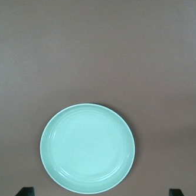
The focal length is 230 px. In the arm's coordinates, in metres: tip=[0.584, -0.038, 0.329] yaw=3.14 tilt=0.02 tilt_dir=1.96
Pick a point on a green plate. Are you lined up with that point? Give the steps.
Green plate: pixel (88, 149)
Going straight down, the gripper lands at: (110, 118)
Gap right in the image ≈ -0.051 m
Gap up in the image ≈ -0.068 m
Image right, in the arm's axes = (cos(yaw), sin(yaw)) = (cos(3.14), sin(3.14)) = (-1.000, 0.002)
Image up, in the arm's axes = (-sin(yaw), cos(yaw)) = (-0.002, -1.000)
Move = gap right × image right + gap up × image up = -0.051 × (-1.000, 0.002) + (-0.068) × (-0.002, -1.000) = (0.051, 0.068) m
New position = tip + move = (0.584, -0.038) + (0.051, 0.068) = (0.635, 0.030) m
Length of the move = √(0.051² + 0.068²) = 0.085 m
Lined up (within 0.02 m)? 0.085 ≥ 0.02, so no
